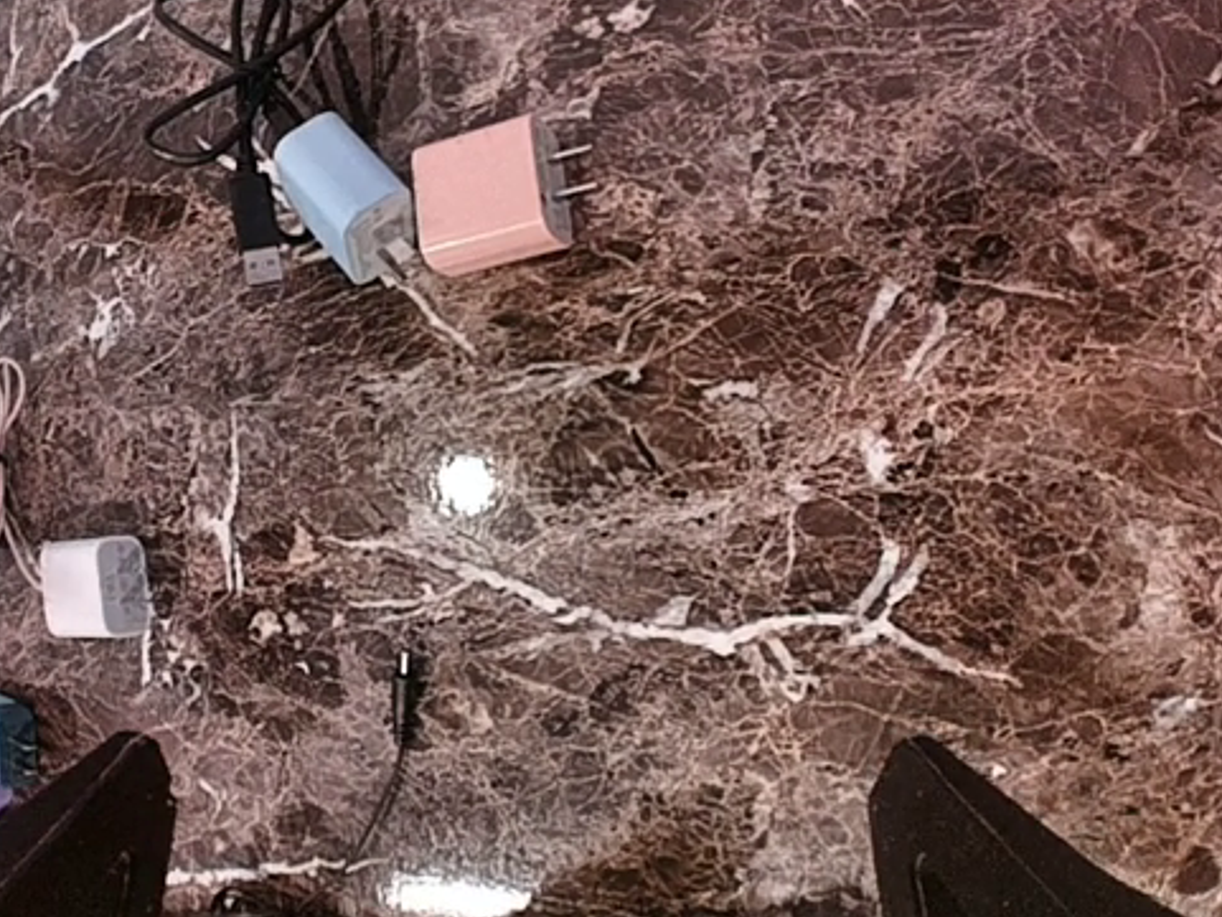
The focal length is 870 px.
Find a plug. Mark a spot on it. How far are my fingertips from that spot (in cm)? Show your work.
Where the fingertips would meet: at (525, 797), depth: about 9.4 cm
Plug: at (351, 201), depth: about 26.4 cm
Ahead = object depth - fingertip depth = 26.4 - 9.4 = 17.0 cm
Right of the fingertips: about -5.3 cm
Down from the fingertips: about -10.0 cm
Straight-line distance = sqrt(ahead^2 + right^2 + down^2) = sqrt(17.0^2 + (-5.3)^2 + (-10.0)^2) = 20.4 cm
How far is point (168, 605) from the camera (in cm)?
33.1
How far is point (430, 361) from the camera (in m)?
0.29
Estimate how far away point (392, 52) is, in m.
0.32
